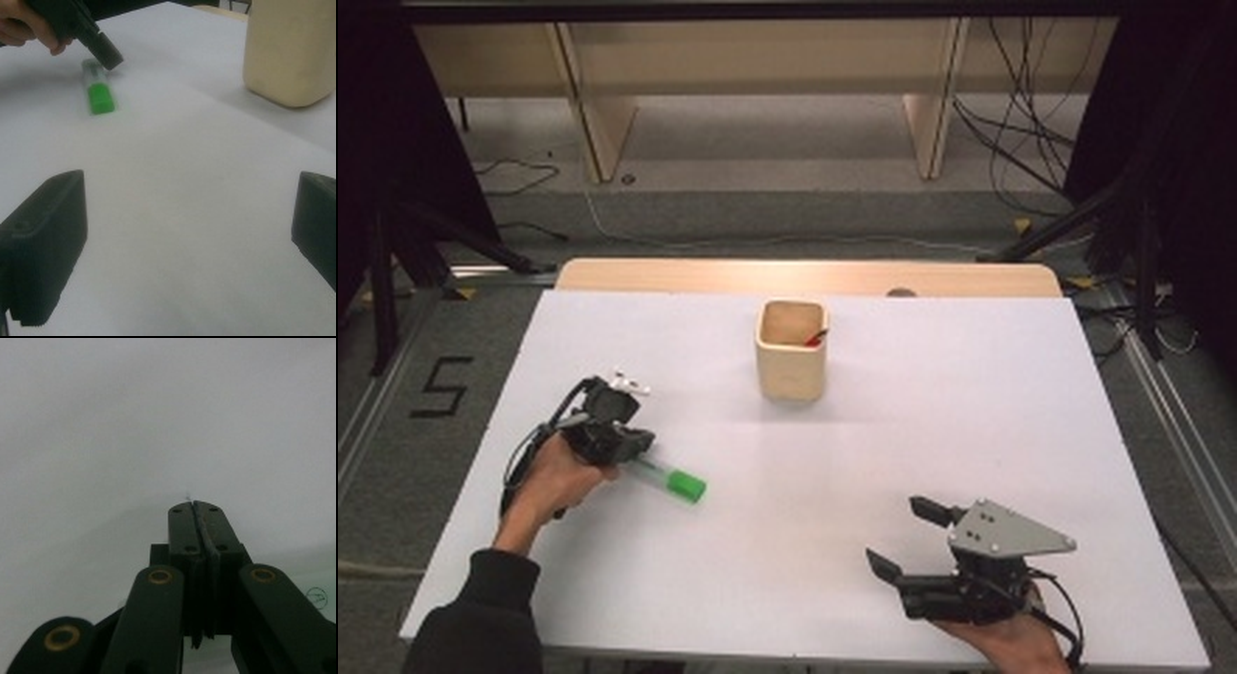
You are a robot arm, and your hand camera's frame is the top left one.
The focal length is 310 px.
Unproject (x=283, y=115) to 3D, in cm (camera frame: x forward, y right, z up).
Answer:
(29.8, 11.2, 5.1)

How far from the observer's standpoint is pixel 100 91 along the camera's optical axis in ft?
1.043

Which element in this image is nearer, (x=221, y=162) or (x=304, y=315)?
(x=304, y=315)

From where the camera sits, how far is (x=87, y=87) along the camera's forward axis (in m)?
0.333

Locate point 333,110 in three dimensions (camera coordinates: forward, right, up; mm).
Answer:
(302, 163, 57)

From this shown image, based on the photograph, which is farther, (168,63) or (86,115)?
(168,63)

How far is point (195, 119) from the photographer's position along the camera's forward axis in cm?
29.7

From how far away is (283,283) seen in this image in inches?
6.74

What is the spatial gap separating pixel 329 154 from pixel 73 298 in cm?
22.1

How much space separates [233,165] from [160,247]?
0.308 feet

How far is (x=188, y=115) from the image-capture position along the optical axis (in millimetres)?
303

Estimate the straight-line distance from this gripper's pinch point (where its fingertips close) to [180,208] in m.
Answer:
0.104

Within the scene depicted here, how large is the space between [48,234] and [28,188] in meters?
0.180

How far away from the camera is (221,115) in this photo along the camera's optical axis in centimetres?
30.1

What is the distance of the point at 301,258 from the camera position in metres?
0.183

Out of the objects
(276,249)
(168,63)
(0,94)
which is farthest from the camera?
(168,63)

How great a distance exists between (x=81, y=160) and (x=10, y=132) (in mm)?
91

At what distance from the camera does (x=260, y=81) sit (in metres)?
0.308

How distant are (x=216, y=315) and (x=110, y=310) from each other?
0.057 metres

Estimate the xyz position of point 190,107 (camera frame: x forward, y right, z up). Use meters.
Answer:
(0.315, 0.024, 0.063)

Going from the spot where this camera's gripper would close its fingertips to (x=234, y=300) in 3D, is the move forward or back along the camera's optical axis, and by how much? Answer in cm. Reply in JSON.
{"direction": "forward", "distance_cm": 5.3}

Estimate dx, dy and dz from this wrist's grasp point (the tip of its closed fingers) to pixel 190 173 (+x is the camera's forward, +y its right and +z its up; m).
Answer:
(0.129, 0.012, 0.003)

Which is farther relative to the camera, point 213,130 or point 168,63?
point 168,63

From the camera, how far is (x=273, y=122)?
289 millimetres

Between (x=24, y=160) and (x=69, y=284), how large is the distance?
0.431ft

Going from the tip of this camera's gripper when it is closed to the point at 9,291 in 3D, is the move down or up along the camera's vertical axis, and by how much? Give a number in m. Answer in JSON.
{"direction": "down", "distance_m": 0.021}

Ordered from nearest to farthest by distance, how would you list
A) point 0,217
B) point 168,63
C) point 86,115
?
1. point 0,217
2. point 86,115
3. point 168,63
